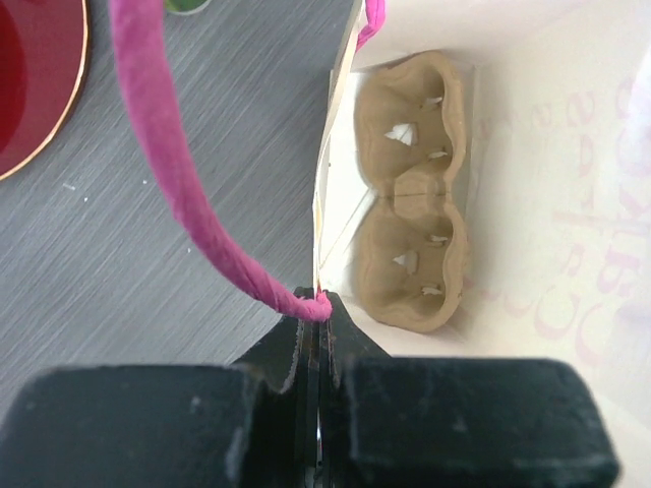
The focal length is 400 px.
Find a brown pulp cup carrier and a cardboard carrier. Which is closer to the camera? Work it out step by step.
Brown pulp cup carrier: pixel (410, 127), depth ~ 34.4 cm
Cardboard carrier: pixel (482, 195), depth ~ 31.0 cm
Compare the depths: 31.0 < 34.4
Closer: cardboard carrier
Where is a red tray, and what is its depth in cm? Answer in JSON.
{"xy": [44, 33], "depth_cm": 33.0}
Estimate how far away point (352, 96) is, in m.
0.335
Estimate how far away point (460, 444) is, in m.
0.030
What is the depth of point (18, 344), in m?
0.378
